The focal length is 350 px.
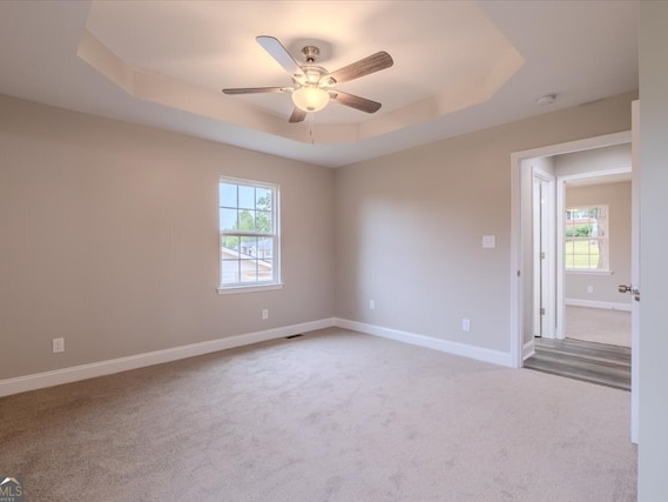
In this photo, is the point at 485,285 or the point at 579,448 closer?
the point at 579,448

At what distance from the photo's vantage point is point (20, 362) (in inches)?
111

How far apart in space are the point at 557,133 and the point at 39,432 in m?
4.73

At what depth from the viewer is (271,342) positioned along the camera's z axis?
14.4ft

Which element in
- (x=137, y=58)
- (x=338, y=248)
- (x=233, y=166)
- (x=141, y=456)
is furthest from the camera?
(x=338, y=248)

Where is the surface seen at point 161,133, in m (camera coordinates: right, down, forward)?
(-1.82, -1.23, 3.59)

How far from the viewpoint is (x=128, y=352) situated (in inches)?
133

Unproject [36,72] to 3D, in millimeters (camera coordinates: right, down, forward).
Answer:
(-2107, -1264, 2393)

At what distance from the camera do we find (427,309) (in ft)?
13.9

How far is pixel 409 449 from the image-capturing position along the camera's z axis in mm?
2069

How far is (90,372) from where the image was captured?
3.14 m

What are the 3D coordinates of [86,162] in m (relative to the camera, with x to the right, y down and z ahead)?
(-2.29, -0.81, 3.13)

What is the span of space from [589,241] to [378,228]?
547 cm

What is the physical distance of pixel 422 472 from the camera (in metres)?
1.87

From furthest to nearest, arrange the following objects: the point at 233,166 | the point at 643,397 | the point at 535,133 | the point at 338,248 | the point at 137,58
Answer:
the point at 338,248, the point at 233,166, the point at 535,133, the point at 137,58, the point at 643,397

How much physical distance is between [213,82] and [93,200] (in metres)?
1.56

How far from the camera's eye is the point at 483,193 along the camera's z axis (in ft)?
12.4

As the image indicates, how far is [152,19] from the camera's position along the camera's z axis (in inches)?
84.7

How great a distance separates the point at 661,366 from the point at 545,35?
1.91 metres

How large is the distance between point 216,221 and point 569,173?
476 centimetres

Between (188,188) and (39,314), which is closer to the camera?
(39,314)

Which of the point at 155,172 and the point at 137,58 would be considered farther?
the point at 155,172

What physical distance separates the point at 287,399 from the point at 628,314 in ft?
22.1
